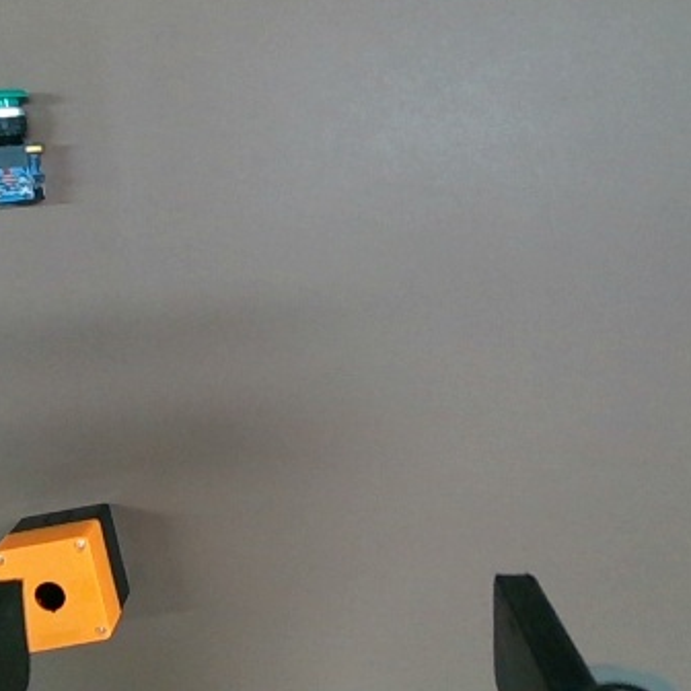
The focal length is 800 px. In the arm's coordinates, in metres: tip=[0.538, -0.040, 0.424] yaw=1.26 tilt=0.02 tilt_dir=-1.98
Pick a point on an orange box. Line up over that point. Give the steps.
Orange box: at (64, 554)
Spot straight below the gripper: (306, 315)
Offset right in the picture ≈ -0.170 m
Offset up in the picture ≈ -0.158 m
Picture right, in the arm's axes = (cos(yaw), sin(yaw)) = (cos(1.26), sin(1.26)) = (0.306, 0.952)
Picture up, in the arm's axes = (-sin(yaw), cos(yaw)) = (-0.952, 0.306)
Move = offset right × picture right + offset up × picture up = -0.170 × (0.306, 0.952) + (-0.158) × (-0.952, 0.306) = (0.098, -0.210) m
Goal = tip + move = (0.538, -0.040) + (0.098, -0.210) = (0.636, -0.250) m
Distance to move = √(0.098² + (-0.210)²) = 0.232 m
Lined up before the move (within 0.02 m)? 0.232 ≥ 0.02, so no
